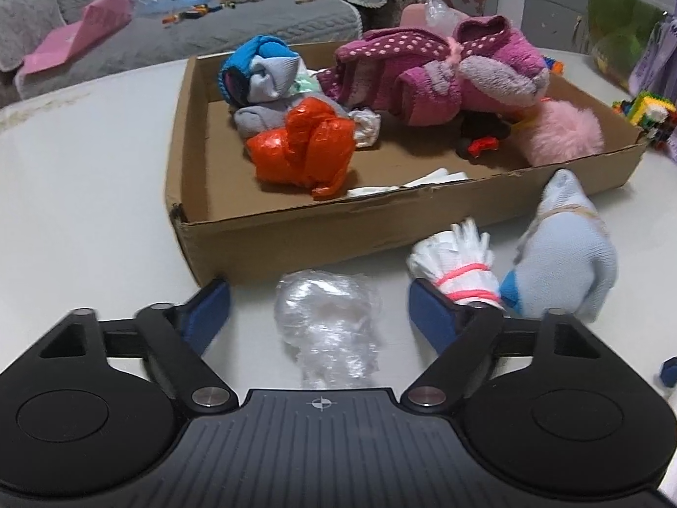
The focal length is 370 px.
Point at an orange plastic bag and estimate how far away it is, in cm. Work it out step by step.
Location: (310, 153)
Edge pixels: (264, 131), (350, 159)
Size in pixels = sqrt((350 - 264)^2 + (159 - 131)^2) = 90 px
Physical size ≈ 5.1 cm
Distance from the camera = focal length * physical size / size in pixels = 370 * 5.1 / 90 = 21.0 cm
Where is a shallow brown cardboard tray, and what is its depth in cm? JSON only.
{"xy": [239, 230], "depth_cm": 14.1}
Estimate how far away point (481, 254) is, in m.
0.150
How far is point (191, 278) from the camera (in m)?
0.174
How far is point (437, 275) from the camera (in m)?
0.147
